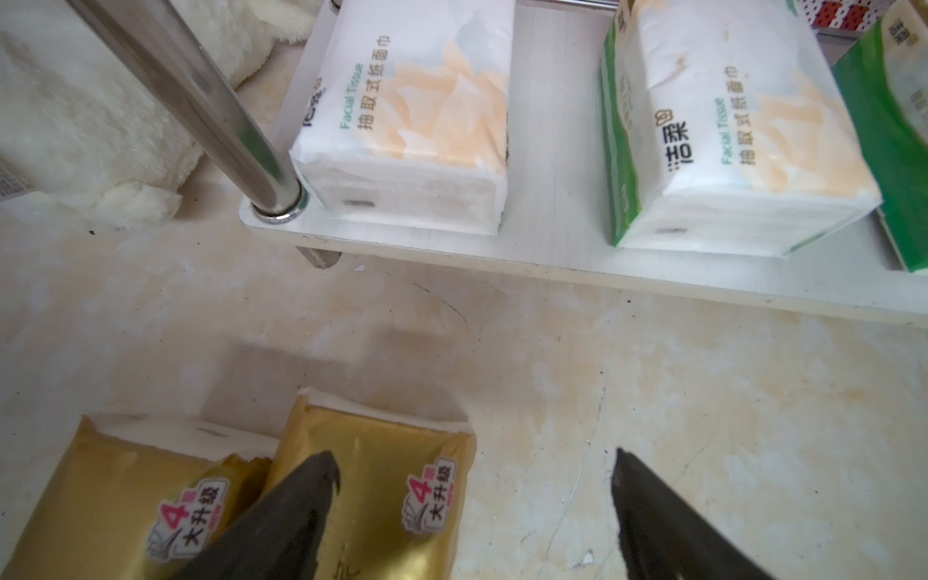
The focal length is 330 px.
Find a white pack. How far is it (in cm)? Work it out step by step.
Pixel: (398, 153)
Endpoints: (308, 108), (506, 117)
Size in the image = √((506 - 308)² + (117 - 108)²) = 198 px
Real size ≈ 8.1 cm
Distance from the camera = focal length × real size / size in the image = 330 × 8.1 / 198 = 13.5 cm
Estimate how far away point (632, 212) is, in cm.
15.4
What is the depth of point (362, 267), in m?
0.240
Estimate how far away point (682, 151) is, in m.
0.133
